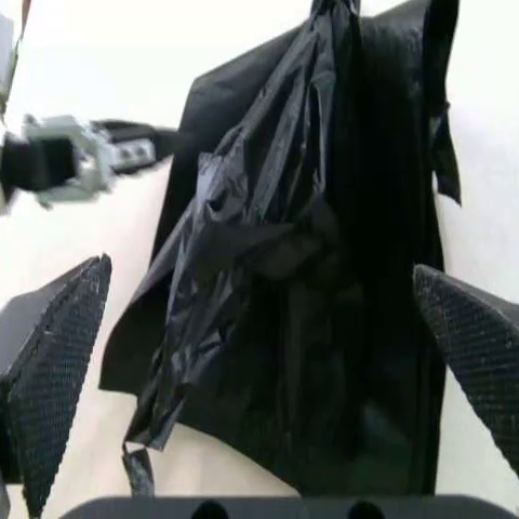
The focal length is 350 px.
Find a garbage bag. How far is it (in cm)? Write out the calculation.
Pixel: (270, 332)
Edge pixels: (158, 228), (441, 252)
Size in the image = sqrt((441 - 158)^2 + (252 - 228)^2) = 284 px
Real size ≈ 28.1 cm
Distance = focal length * real size / size in the image = 350 * 28.1 / 284 = 34.6 cm
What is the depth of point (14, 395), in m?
0.07
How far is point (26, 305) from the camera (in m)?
0.09
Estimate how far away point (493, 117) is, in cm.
33.3
